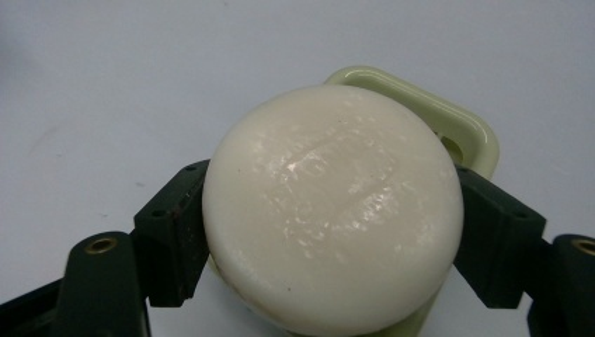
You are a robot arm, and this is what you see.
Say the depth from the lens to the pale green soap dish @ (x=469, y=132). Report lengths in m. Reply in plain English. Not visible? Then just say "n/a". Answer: Measured from the camera, the pale green soap dish @ (x=469, y=132) is 0.138 metres away.
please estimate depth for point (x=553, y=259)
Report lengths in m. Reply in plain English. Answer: From the lens, point (x=553, y=259) is about 0.062 metres away.
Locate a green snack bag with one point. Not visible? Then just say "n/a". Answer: n/a
